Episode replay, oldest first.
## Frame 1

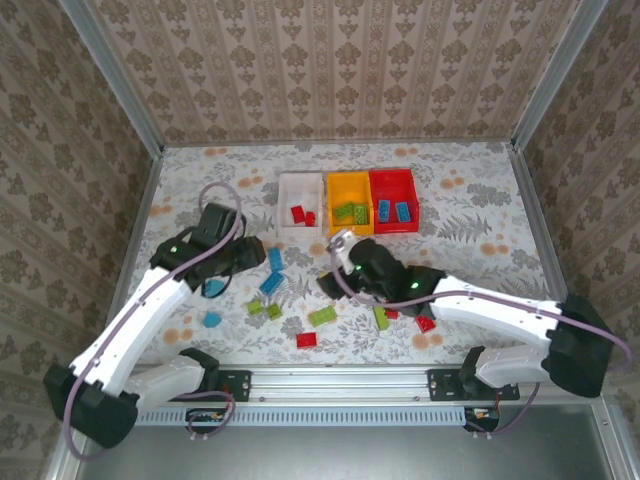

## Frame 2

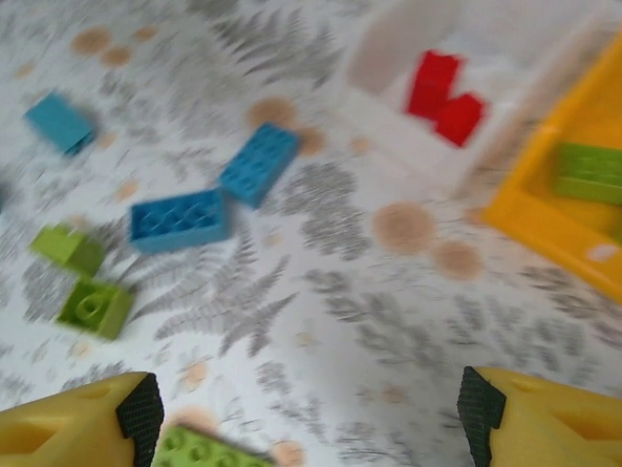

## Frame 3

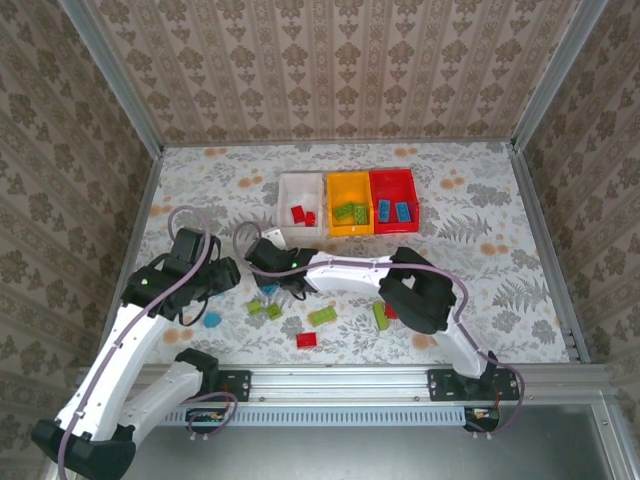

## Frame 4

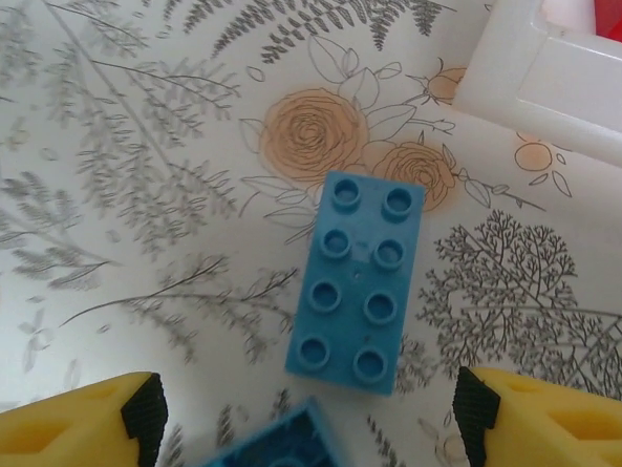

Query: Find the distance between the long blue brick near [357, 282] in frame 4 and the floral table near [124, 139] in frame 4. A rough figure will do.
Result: about 11 centimeters
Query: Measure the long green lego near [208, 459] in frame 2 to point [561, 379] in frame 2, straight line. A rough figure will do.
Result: about 21 centimeters
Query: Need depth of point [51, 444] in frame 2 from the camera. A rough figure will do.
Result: about 6 centimeters
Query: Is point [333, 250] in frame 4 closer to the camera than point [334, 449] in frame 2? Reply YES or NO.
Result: YES
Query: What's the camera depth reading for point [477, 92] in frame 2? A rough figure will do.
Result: about 34 centimeters
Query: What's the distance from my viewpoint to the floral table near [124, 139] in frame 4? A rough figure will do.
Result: about 16 centimeters
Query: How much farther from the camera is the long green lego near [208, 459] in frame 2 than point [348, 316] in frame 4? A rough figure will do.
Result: 10 centimeters
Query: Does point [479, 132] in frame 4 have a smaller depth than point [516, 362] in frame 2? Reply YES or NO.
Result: YES
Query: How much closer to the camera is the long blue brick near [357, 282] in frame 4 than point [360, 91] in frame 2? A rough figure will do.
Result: 17 centimeters
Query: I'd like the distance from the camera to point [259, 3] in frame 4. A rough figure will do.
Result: about 17 centimeters
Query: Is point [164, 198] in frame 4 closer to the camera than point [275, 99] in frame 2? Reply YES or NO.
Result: YES
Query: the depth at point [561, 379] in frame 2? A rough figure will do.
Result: about 24 centimeters
